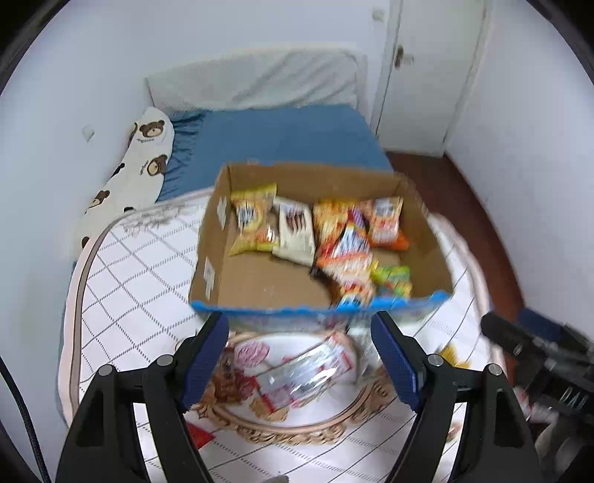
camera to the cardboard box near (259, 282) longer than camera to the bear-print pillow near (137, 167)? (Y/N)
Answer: N
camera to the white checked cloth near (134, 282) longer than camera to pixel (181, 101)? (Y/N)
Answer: N
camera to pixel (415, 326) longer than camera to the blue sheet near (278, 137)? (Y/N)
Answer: N
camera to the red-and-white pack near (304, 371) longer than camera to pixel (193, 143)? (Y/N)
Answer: N
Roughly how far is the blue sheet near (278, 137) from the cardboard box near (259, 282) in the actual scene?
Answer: 114 cm or so.
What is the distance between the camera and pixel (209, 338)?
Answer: It's 9 cm away.
